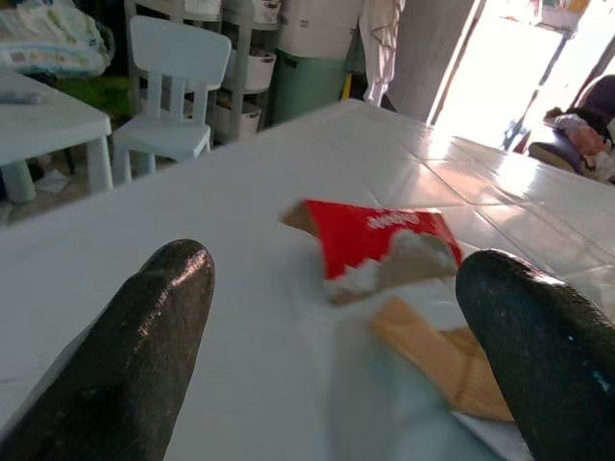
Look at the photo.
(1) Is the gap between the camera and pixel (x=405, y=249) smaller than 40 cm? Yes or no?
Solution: Yes
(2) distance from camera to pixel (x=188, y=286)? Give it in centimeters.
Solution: 8.5 cm
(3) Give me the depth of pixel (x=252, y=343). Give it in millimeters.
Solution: 199 mm
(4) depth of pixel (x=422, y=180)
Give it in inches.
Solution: 18.1 in
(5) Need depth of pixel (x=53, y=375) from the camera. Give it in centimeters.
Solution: 6.3 cm
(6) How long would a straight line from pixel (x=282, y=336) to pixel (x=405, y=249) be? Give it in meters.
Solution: 0.105 m
